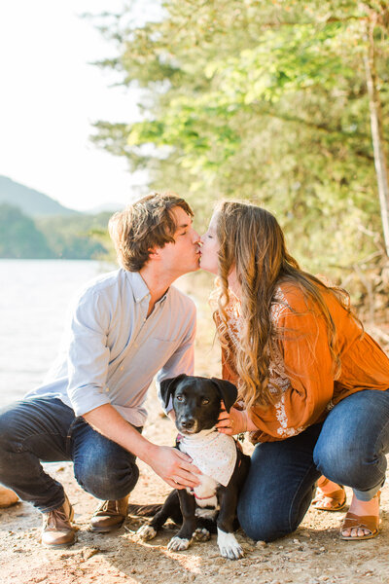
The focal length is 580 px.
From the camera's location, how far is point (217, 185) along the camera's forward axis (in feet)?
42.1

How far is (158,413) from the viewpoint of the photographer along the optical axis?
6.79 metres

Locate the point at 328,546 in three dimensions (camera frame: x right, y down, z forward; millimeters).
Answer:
(710, 1350, 3055)

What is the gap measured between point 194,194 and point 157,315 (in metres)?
11.2

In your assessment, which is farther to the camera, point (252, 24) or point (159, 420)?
point (252, 24)

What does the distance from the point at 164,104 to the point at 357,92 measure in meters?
8.29

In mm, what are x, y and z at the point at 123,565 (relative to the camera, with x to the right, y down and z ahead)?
(-376, 1434, 3025)

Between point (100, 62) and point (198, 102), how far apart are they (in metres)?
8.98

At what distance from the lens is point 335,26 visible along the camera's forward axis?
702cm

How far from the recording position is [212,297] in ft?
12.1

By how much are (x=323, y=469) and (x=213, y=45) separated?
11.0 meters

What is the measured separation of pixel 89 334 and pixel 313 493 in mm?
1666

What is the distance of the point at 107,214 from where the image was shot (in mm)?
11867

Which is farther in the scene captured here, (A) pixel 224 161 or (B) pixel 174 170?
(B) pixel 174 170

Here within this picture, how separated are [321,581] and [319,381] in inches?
37.9

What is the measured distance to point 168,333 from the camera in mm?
3773

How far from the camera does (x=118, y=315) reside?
355cm

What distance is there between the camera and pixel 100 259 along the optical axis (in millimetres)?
18422

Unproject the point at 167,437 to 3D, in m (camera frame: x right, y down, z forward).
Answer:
(-0.27, 1.45, 5.76)

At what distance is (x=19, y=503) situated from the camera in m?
4.27

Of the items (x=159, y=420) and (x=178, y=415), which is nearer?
(x=178, y=415)

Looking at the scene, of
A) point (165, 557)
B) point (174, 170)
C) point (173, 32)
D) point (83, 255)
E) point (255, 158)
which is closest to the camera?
point (165, 557)

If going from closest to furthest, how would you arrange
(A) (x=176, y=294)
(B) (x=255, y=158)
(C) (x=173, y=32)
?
(A) (x=176, y=294), (C) (x=173, y=32), (B) (x=255, y=158)
